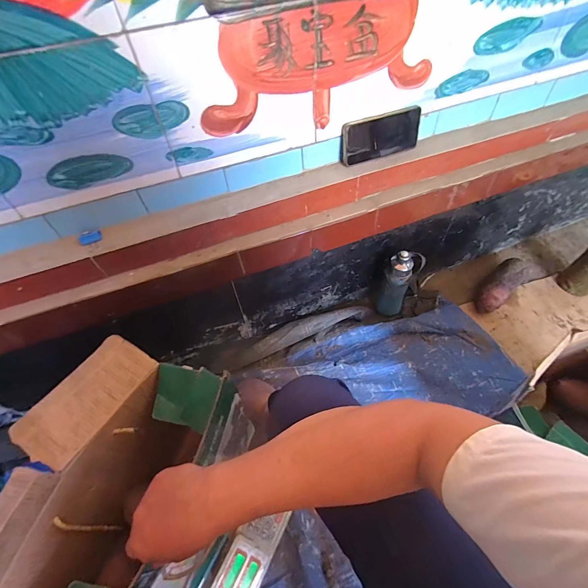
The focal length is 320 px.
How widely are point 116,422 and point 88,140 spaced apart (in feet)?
1.342

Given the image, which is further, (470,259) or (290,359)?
(470,259)

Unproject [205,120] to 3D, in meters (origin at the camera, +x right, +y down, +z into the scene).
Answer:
(-0.133, -0.261, 0.486)

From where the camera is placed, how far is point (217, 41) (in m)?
0.417

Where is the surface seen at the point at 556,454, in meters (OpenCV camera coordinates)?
(0.172, 0.105, 0.212)

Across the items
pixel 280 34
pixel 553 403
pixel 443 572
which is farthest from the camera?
pixel 553 403

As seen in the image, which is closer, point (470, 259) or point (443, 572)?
point (443, 572)

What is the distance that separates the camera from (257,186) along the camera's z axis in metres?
0.608

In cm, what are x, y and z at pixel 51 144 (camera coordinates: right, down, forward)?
(-33.0, -20.3, 44.0)

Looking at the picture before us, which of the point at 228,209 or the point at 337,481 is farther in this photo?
the point at 228,209

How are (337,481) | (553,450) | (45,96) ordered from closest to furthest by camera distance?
(553,450) → (337,481) → (45,96)

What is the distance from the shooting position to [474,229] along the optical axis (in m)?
0.908

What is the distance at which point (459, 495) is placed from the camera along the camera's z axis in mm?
236

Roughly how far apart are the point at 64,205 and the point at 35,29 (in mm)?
232

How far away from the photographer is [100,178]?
1.618 feet

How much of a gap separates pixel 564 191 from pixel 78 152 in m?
1.161

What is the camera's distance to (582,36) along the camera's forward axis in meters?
0.575

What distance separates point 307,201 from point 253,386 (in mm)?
471

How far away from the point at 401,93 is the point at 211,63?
361mm

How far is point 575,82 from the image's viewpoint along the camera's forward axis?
2.130 feet

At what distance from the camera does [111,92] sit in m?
0.420

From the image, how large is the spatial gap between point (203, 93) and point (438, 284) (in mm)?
840

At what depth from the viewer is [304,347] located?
0.912m
